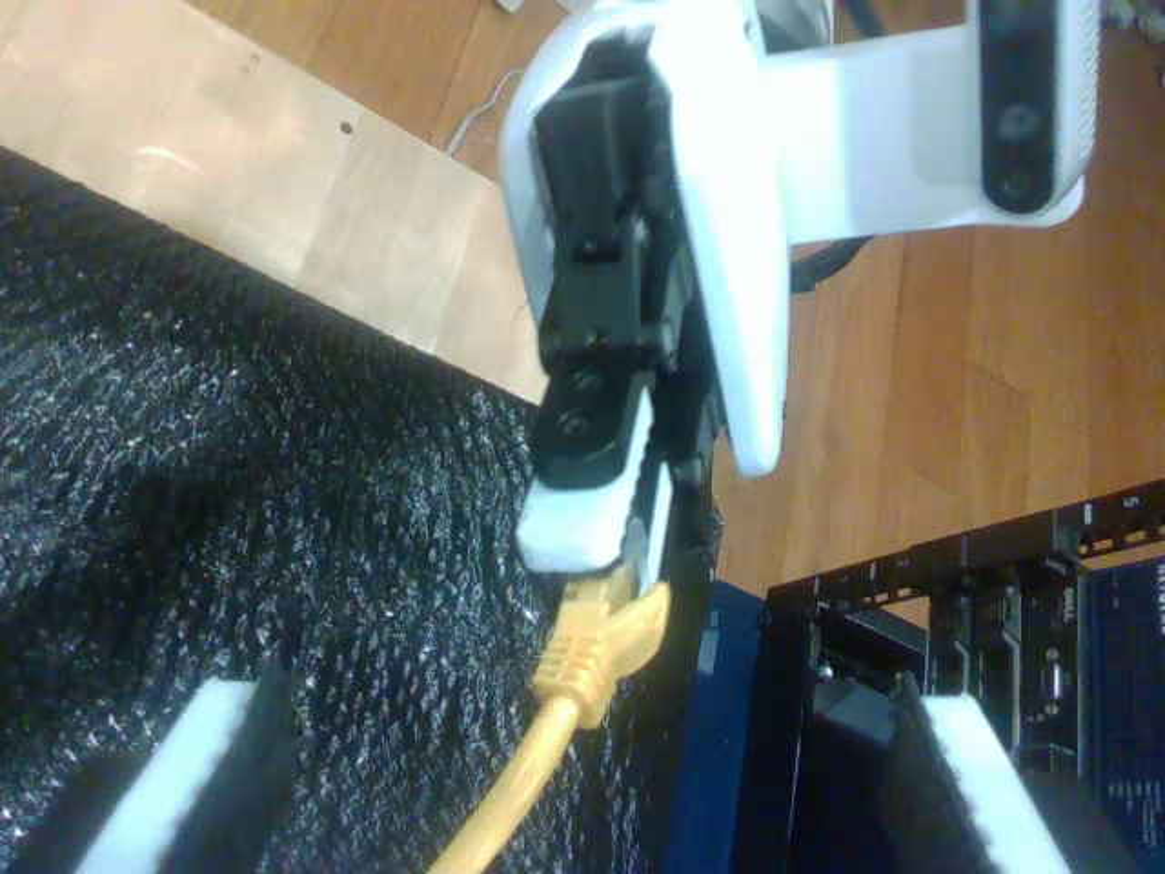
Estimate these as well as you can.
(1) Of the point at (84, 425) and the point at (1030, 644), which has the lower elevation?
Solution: It's the point at (84, 425).
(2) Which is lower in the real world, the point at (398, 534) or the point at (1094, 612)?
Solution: The point at (398, 534) is lower.
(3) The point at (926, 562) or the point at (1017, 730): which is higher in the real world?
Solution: It's the point at (1017, 730).
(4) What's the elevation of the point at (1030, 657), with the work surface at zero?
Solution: It's 16.3 centimeters up.
